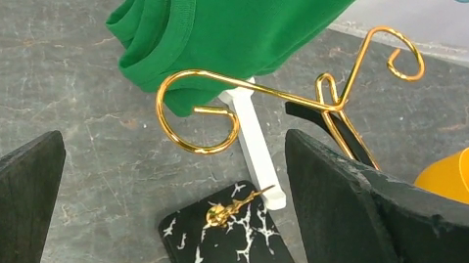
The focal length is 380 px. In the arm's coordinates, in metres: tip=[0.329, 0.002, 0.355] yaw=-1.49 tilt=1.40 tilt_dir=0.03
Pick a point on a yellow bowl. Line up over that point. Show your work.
Yellow bowl: at (456, 178)
Going straight down, the gripper lands at: (95, 245)
Gap right in the image ≈ 0.383 m
Gap up in the image ≈ 0.058 m
Image right, in the arm's axes = (cos(yaw), sin(yaw)) = (cos(-1.49), sin(-1.49)) = (0.081, -0.997)
Image up, in the arm's axes = (-sin(yaw), cos(yaw)) = (0.997, 0.081)
Move = gap right × image right + gap up × image up = 0.383 × (0.081, -0.997) + 0.058 × (0.997, 0.081) = (0.089, -0.377) m
New position = tip + move = (0.329, 0.002) + (0.089, -0.377) = (0.418, -0.375) m
Length of the move = √(0.089² + (-0.377)²) = 0.387 m
Already lined up (within 0.02 m)? 0.387 ≥ 0.02, so no
